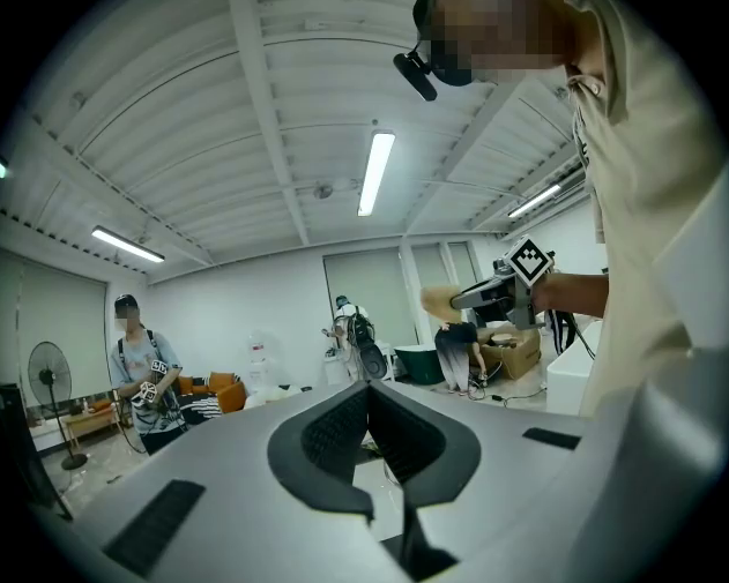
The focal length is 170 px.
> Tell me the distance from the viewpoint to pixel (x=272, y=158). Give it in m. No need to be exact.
The depth is 1.4 m.
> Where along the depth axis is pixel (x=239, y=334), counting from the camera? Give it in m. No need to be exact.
The camera is 2.7 m from pixel (x=239, y=334).
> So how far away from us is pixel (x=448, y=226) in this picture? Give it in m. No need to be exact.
3.5 m or so.
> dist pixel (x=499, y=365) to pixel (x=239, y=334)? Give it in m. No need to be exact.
Close to 4.2 m.
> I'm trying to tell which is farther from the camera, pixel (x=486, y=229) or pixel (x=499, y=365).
Pixel (x=486, y=229) sits farther back.
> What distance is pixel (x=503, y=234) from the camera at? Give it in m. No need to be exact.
3.9 m or so.
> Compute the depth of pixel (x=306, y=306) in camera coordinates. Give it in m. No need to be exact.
Close to 3.0 m.
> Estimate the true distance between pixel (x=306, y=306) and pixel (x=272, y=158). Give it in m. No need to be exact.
roughly 2.3 m
